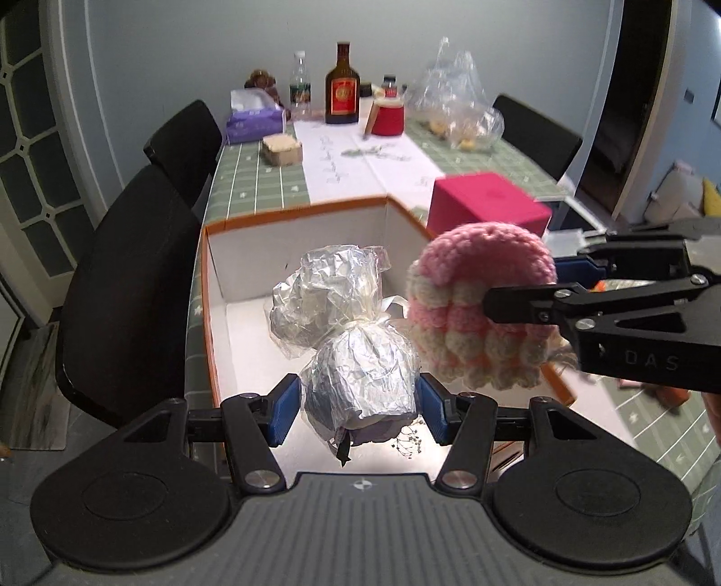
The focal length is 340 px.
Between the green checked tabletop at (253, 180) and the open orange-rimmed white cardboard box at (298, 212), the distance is 355 mm.
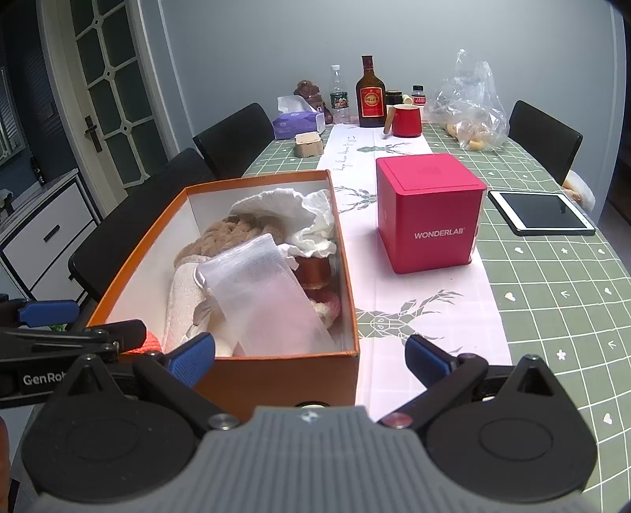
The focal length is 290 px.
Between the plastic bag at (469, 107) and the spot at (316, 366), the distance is 800 mm.
